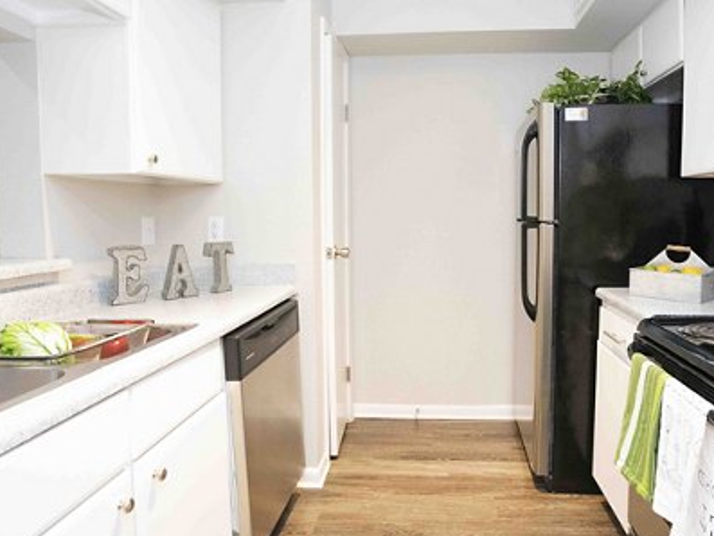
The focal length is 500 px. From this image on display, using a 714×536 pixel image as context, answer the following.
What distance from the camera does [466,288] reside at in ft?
9.64

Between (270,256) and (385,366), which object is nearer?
(270,256)

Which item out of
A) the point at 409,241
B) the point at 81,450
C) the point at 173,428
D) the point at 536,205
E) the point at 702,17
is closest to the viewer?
the point at 81,450

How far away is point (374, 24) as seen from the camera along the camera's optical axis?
2.52 m

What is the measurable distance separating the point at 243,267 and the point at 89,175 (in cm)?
73

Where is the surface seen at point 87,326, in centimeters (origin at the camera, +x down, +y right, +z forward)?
(16, -76, 156)

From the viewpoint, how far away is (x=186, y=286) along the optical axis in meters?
2.07

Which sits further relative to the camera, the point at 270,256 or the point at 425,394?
the point at 425,394

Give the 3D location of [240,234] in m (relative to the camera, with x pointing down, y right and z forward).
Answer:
(-0.15, -0.50, 2.28)

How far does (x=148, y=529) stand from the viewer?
1205 millimetres

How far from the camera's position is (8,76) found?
1.68m

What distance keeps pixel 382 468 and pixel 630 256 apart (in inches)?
58.7

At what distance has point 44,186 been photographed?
1.73 m

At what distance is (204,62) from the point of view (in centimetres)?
205

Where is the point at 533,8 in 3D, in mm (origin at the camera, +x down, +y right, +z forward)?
(-1296, 880, 2365)

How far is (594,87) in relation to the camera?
2.00 m

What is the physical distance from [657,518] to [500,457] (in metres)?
1.26

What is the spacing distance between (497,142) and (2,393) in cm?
249

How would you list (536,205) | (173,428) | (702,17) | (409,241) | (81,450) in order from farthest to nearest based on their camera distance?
1. (409,241)
2. (536,205)
3. (702,17)
4. (173,428)
5. (81,450)

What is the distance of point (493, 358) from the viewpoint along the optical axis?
2947 millimetres

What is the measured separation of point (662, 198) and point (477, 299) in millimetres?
1244

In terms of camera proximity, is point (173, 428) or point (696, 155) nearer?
point (173, 428)

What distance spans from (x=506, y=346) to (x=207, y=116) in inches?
79.6
